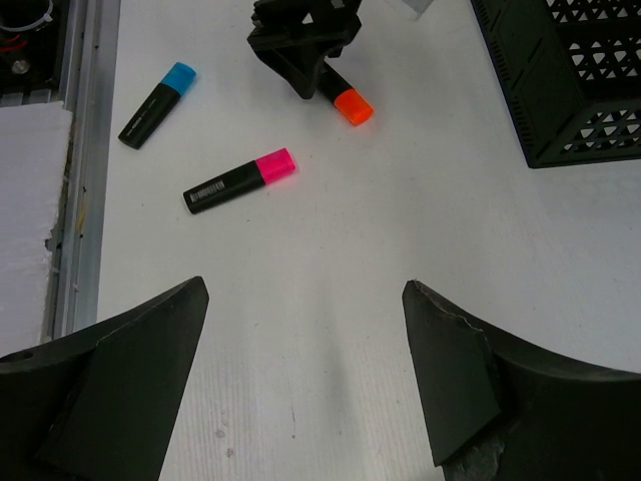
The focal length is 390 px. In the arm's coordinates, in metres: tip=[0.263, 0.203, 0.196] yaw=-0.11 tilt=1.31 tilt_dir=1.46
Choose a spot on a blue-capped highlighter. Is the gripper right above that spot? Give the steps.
Blue-capped highlighter: at (167, 92)
Spot straight below the gripper: (308, 358)
Gap right in the image ≈ -0.149 m
Gap up in the image ≈ 0.257 m
Image right, in the arm's axes = (cos(yaw), sin(yaw)) = (cos(-0.11), sin(-0.11)) = (0.994, -0.110)
Image up, in the arm's axes = (-sin(yaw), cos(yaw)) = (0.110, 0.994)
Move = gap right × image right + gap up × image up = -0.149 × (0.994, -0.110) + 0.257 × (0.110, 0.994) = (-0.120, 0.272) m
Goal = tip + move = (0.263, 0.203) + (-0.120, 0.272) = (0.143, 0.475) m
Length of the move = √((-0.120)² + 0.272²) = 0.297 m
Lined up (within 0.02 m)? 0.297 ≥ 0.02, so no
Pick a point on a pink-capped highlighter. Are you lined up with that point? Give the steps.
Pink-capped highlighter: at (263, 170)
Spot straight below the gripper: (308, 358)
Gap right in the image ≈ -0.045 m
Gap up in the image ≈ 0.163 m
Image right, in the arm's axes = (cos(yaw), sin(yaw)) = (cos(-0.11), sin(-0.11)) = (0.994, -0.110)
Image up, in the arm's axes = (-sin(yaw), cos(yaw)) = (0.110, 0.994)
Move = gap right × image right + gap up × image up = -0.045 × (0.994, -0.110) + 0.163 × (0.110, 0.994) = (-0.027, 0.167) m
Goal = tip + move = (0.263, 0.203) + (-0.027, 0.167) = (0.236, 0.370) m
Length of the move = √((-0.027)² + 0.167²) = 0.169 m
Lined up (within 0.02 m)? 0.169 ≥ 0.02, so no
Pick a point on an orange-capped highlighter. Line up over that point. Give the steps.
Orange-capped highlighter: at (335, 87)
Spot straight below the gripper: (308, 358)
Gap right in the image ≈ 0.020 m
Gap up in the image ≈ 0.262 m
Image right, in the arm's axes = (cos(yaw), sin(yaw)) = (cos(-0.11), sin(-0.11)) = (0.994, -0.110)
Image up, in the arm's axes = (-sin(yaw), cos(yaw)) = (0.110, 0.994)
Move = gap right × image right + gap up × image up = 0.020 × (0.994, -0.110) + 0.262 × (0.110, 0.994) = (0.049, 0.258) m
Goal = tip + move = (0.263, 0.203) + (0.049, 0.258) = (0.312, 0.461) m
Length of the move = √(0.049² + 0.258²) = 0.263 m
Lined up to begin with (within 0.02 m)? 0.263 ≥ 0.02, so no
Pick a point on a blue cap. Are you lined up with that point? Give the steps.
Blue cap: at (181, 75)
Spot straight below the gripper: (308, 358)
Gap right in the image ≈ -0.139 m
Gap up in the image ≈ 0.279 m
Image right, in the arm's axes = (cos(yaw), sin(yaw)) = (cos(-0.11), sin(-0.11)) = (0.994, -0.110)
Image up, in the arm's axes = (-sin(yaw), cos(yaw)) = (0.110, 0.994)
Move = gap right × image right + gap up × image up = -0.139 × (0.994, -0.110) + 0.279 × (0.110, 0.994) = (-0.107, 0.293) m
Goal = tip + move = (0.263, 0.203) + (-0.107, 0.293) = (0.156, 0.496) m
Length of the move = √((-0.107)² + 0.293²) = 0.312 m
Lined up (within 0.02 m)? 0.312 ≥ 0.02, so no
